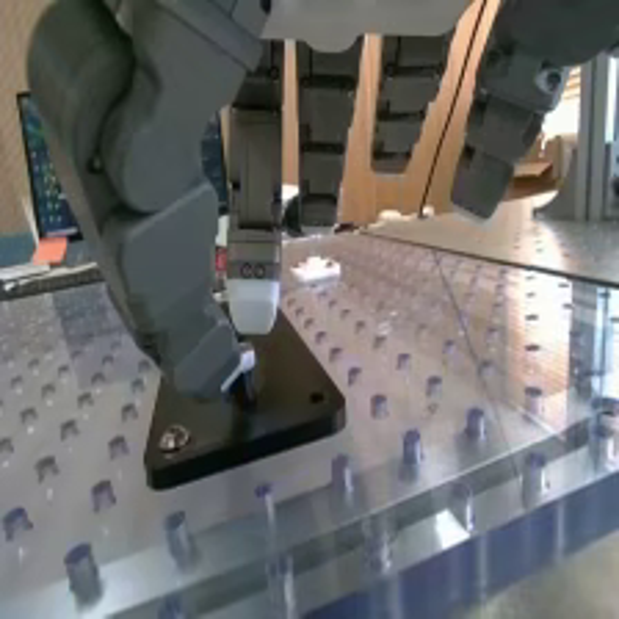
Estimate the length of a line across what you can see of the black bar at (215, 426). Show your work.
Actual size ≈ 7.2 cm
Edge pixels: (148, 467), (319, 365)
Apparent size = √((319 - 148)² + (467 - 365)²) = 199 px
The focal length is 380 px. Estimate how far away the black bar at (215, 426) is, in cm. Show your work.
Depth = focal length × actual size / apparent size = 380 × 7.2 / 199 = 13.7 cm
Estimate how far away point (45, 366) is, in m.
0.237
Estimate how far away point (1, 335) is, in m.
0.323
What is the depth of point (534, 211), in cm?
47.3
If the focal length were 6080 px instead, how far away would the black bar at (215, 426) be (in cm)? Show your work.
Depth = focal length × actual size / apparent size = 6080 × 7.2 / 199 = 220.0 cm
